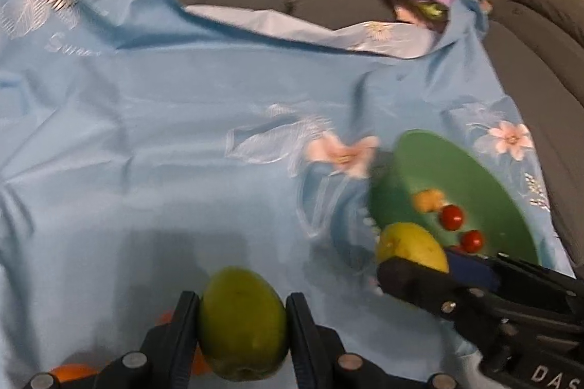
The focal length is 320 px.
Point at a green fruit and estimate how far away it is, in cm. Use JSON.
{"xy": [244, 337], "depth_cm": 9.7}
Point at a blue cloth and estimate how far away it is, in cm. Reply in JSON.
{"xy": [106, 147], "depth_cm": 22.7}
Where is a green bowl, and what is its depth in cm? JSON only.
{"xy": [426, 161], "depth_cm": 31.1}
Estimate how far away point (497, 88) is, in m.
0.544
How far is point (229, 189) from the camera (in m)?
0.268
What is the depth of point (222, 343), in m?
0.098
